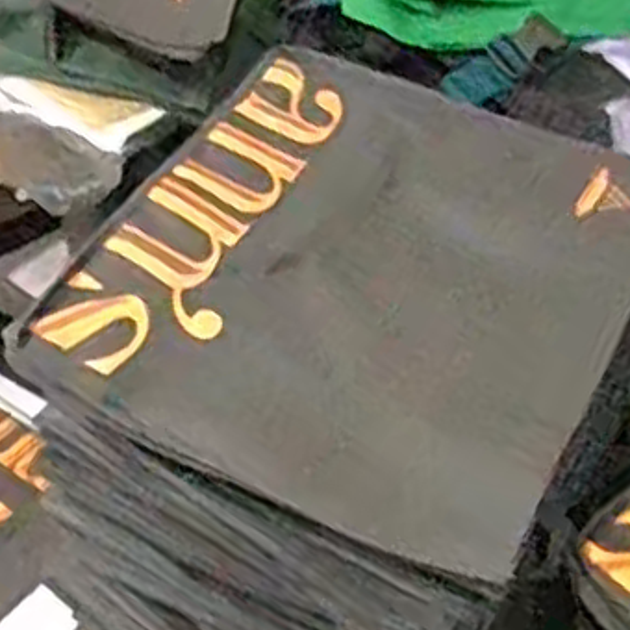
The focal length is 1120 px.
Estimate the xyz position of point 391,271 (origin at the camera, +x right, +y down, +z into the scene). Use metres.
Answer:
(0.042, -0.024, 0.609)

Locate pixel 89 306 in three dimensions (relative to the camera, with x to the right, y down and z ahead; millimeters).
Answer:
(-117, -5, 579)

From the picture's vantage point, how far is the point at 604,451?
1.857ft

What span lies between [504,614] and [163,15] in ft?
2.032

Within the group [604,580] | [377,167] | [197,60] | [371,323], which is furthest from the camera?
[197,60]

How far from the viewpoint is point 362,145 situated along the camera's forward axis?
2.189ft

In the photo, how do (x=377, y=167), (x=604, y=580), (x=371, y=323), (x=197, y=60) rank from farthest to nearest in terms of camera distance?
(x=197, y=60) > (x=377, y=167) > (x=371, y=323) > (x=604, y=580)

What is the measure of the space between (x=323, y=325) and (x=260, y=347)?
36mm

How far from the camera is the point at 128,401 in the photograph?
552 mm

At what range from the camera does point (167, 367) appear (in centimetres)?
57.0

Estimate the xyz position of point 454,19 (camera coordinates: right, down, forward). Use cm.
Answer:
(11.4, -24.1, 90.1)

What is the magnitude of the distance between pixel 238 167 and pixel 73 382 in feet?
0.577

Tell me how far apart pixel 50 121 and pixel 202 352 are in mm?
475

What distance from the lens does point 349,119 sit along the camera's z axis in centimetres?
68.4

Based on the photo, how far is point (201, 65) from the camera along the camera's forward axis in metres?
0.968

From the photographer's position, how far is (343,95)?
703 mm

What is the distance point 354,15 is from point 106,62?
22.6cm

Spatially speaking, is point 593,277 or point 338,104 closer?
point 593,277

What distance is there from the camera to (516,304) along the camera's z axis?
58.8cm

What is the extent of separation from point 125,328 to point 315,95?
21.9 cm

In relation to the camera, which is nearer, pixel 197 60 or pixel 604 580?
pixel 604 580

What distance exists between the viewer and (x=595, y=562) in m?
0.525
